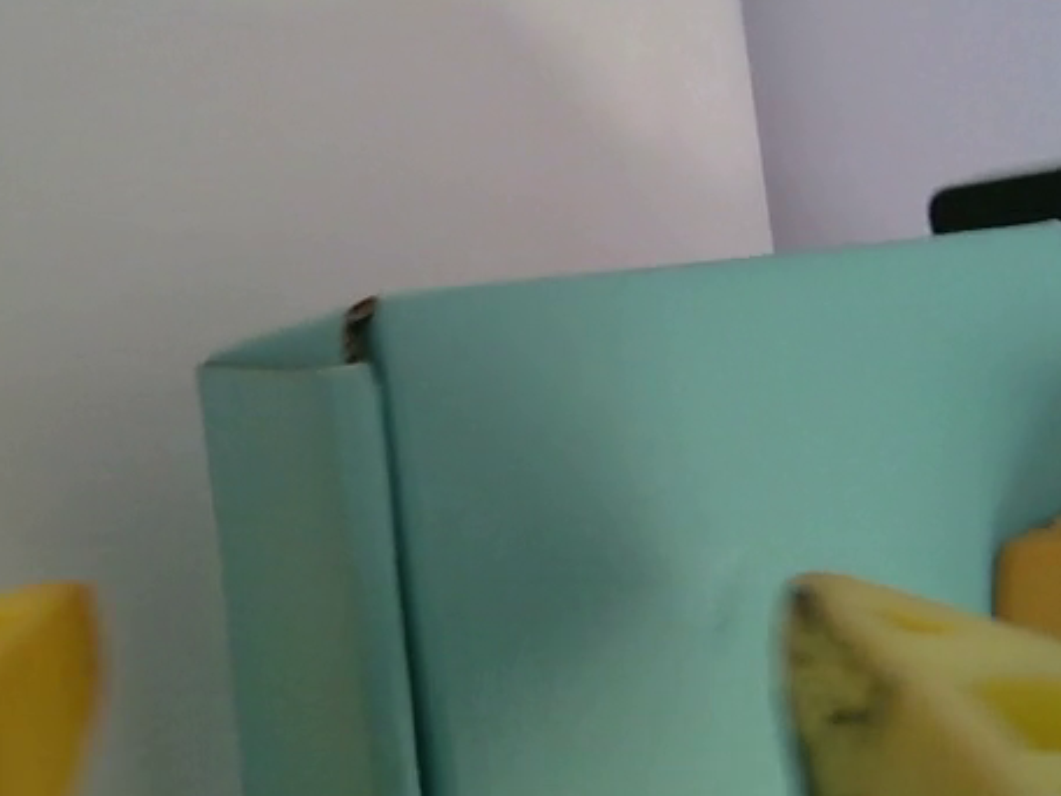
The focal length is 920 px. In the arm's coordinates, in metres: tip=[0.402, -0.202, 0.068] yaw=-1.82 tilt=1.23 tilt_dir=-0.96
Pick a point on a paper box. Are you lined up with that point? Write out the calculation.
Paper box: pixel (689, 545)
Going straight down, the gripper lands at: (443, 624)
Offset right in the picture: about 0.015 m
Offset up in the picture: about 0.008 m
Picture right, in the arm's axes = (cos(yaw), sin(yaw)) = (cos(-1.82), sin(-1.82)) = (-0.247, -0.969)
Picture up, in the arm's axes = (-sin(yaw), cos(yaw)) = (0.969, -0.247)
Move = offset right * picture right + offset up * picture up = 0.015 * (-0.247, -0.969) + 0.008 * (0.969, -0.247) = (0.004, -0.017) m
Goal = tip + move = (0.402, -0.202) + (0.004, -0.017) = (0.406, -0.219) m
Distance to move = sqrt(0.004^2 + (-0.017)^2) = 0.017 m
Lined up (within 0.02 m)? 0.017 < 0.02, so yes
